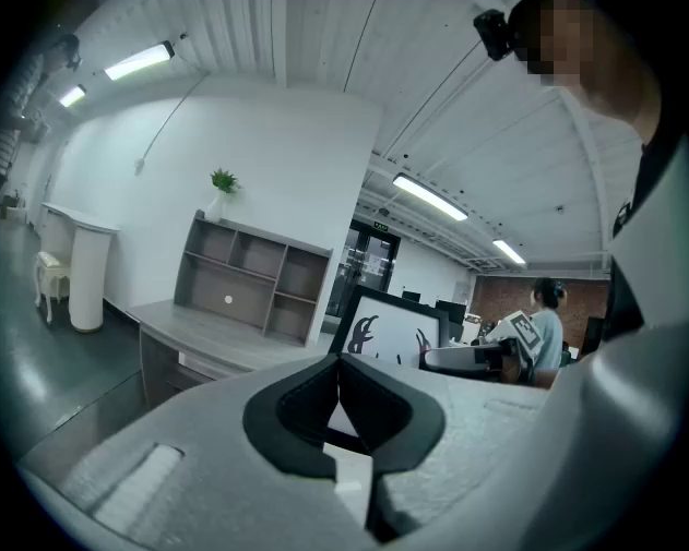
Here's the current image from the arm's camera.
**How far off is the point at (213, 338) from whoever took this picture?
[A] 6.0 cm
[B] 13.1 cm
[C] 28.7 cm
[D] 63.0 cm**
D

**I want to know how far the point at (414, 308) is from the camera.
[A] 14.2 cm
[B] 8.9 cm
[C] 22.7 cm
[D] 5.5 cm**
C

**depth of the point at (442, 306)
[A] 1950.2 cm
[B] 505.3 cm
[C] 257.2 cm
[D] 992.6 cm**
C

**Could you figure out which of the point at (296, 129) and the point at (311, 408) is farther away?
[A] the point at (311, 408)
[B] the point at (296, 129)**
B

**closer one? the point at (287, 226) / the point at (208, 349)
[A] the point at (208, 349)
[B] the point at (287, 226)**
A

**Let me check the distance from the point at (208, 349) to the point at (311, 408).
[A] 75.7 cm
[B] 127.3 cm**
A

